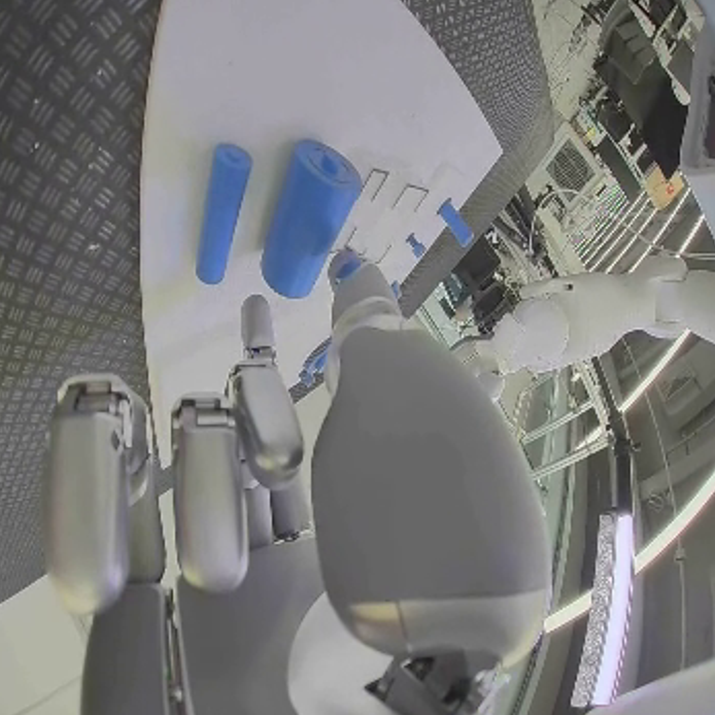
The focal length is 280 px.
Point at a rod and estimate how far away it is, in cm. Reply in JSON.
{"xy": [221, 209], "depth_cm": 9.6}
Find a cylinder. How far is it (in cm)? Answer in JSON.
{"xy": [310, 217], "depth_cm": 11.2}
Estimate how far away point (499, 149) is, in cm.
25.3
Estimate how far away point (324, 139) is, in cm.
11.5
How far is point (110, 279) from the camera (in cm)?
9.8
